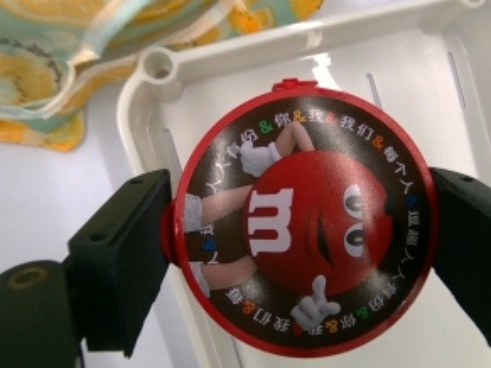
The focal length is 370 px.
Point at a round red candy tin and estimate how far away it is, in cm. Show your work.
Location: (301, 220)
Opposite edges: (246, 342), (366, 102)
Apparent size = √((366 - 246)² + (342 - 102)²) = 268 px
Actual size ≈ 6.3 cm
Distance from the camera = focal length · actual size / apparent size = 370 · 6.3 / 268 = 8.7 cm
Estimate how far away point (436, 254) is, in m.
0.090
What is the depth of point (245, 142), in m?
0.086
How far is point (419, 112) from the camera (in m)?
0.220
